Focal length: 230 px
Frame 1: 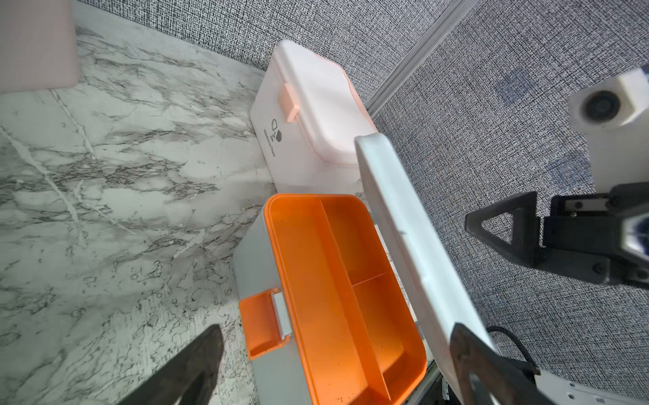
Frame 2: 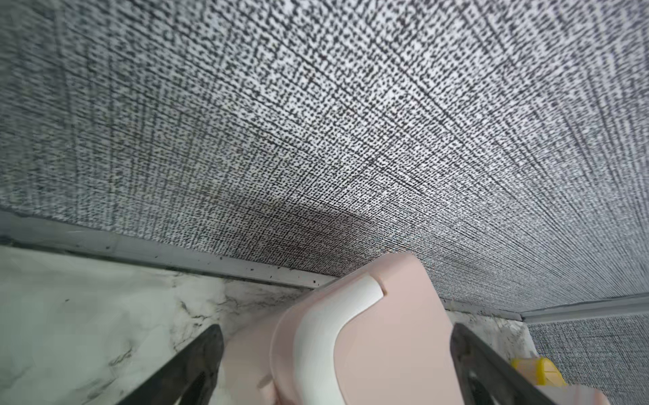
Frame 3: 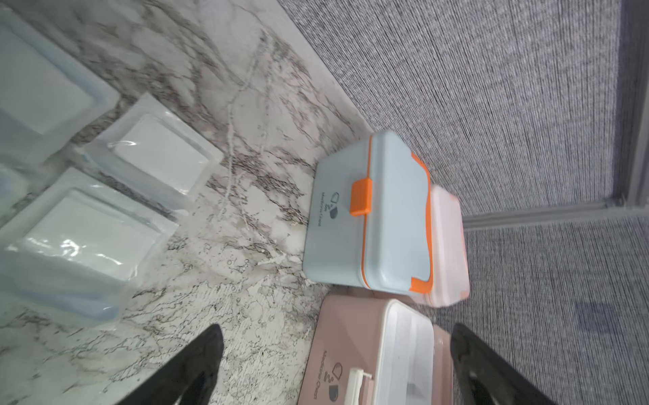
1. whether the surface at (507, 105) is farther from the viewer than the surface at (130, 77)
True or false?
true
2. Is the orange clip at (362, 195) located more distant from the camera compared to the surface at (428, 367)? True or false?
false
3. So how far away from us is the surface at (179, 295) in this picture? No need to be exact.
About 0.24 m.
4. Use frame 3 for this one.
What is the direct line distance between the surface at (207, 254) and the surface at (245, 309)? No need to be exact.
Looks like 0.08 m.
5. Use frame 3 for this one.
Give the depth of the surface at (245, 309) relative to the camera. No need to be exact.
Looks like 0.29 m.
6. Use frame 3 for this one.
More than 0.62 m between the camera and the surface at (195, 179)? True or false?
false
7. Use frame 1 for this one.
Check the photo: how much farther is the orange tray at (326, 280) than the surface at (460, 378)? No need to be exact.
Roughly 0.16 m.
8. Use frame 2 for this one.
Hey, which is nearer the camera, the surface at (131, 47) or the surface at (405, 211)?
The surface at (131, 47) sits closer.
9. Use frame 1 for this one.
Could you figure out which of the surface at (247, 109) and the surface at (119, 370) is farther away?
The surface at (247, 109), it's more distant.
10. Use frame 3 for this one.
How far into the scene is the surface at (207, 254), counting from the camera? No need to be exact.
It's 0.27 m away.
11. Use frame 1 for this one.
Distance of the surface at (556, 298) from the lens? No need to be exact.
0.54 m from the camera.
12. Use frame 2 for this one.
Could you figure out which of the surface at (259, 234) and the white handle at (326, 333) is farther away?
The surface at (259, 234), I'd say.
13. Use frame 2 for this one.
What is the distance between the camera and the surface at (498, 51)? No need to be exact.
The camera is 0.13 m from the surface at (498, 51).
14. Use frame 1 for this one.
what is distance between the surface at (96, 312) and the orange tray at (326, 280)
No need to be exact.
Straight line: 0.22 m.
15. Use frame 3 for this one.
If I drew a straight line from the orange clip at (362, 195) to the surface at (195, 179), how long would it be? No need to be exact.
Straight line: 0.21 m.
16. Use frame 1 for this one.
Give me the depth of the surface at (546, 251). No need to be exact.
It's about 0.19 m away.
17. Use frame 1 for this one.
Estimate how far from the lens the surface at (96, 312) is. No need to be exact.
0.21 m.
